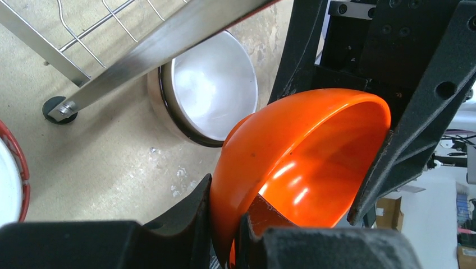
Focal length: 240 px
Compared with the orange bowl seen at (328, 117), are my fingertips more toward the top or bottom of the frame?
The fingertips are closer to the bottom edge than the orange bowl seen at (328, 117).
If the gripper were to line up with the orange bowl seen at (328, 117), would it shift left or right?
Hmm, right.
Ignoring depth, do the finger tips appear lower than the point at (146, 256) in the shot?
No.
